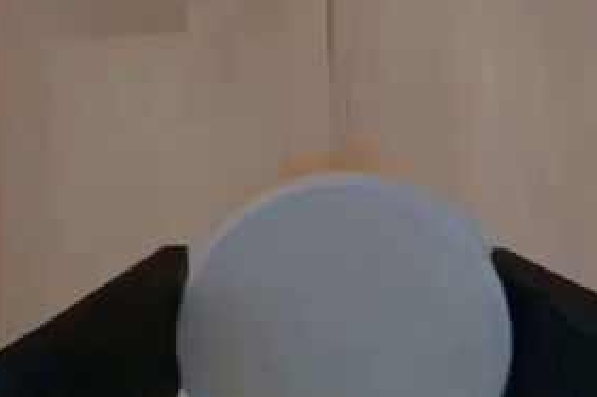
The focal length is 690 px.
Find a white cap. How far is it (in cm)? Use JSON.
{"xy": [347, 315], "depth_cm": 8.6}
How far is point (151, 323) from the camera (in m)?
0.081
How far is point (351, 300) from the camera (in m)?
0.086
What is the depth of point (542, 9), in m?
0.221
